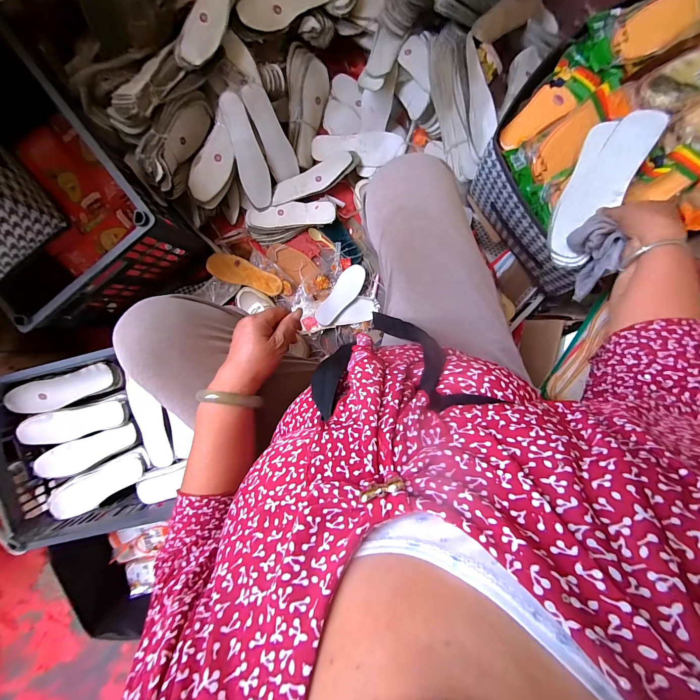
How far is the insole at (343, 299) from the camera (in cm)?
78.4
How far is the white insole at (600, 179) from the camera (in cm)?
44.7
